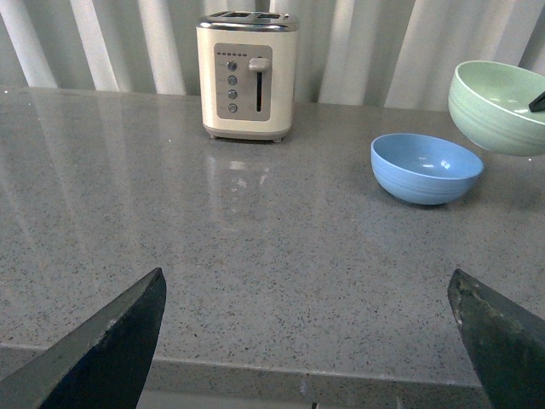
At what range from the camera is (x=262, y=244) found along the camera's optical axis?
0.345m

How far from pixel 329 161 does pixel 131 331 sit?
1.539 ft

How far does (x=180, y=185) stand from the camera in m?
0.442

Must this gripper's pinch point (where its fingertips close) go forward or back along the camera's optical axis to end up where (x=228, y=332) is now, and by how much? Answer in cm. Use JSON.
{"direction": "forward", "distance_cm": 15.3}

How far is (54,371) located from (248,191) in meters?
0.378

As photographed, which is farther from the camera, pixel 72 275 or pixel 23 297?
pixel 72 275

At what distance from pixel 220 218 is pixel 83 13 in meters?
0.649

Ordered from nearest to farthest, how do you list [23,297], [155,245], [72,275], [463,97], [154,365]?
1. [154,365]
2. [23,297]
3. [72,275]
4. [155,245]
5. [463,97]

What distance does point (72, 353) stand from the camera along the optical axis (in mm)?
66

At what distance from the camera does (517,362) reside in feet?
0.248

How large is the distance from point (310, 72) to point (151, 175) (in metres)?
0.480

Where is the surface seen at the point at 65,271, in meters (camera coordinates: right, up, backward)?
(-0.185, -0.055, -0.302)

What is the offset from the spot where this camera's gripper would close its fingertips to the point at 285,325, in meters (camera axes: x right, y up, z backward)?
(0.001, -0.068, -0.160)

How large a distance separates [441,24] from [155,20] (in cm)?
60.1

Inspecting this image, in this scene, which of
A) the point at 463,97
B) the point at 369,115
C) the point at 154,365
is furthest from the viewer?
the point at 369,115

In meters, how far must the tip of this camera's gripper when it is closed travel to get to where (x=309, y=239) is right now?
0.255

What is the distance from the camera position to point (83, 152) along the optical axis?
0.518 meters

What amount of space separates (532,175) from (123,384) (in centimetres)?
61.7

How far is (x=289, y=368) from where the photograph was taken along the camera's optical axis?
0.233 metres

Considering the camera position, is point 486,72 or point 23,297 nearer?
point 23,297

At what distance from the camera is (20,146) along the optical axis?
531mm

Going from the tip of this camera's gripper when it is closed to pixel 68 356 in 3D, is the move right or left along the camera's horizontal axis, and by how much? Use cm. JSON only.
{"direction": "left", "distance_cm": 4.8}

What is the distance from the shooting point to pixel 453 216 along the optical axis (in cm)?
40.3

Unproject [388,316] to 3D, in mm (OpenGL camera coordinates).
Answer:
(94, -86, -273)

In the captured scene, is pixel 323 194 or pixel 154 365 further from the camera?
pixel 323 194

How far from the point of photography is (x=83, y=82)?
0.829 m

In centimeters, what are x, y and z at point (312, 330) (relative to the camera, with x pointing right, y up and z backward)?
(3.0, -9.2, -26.0)
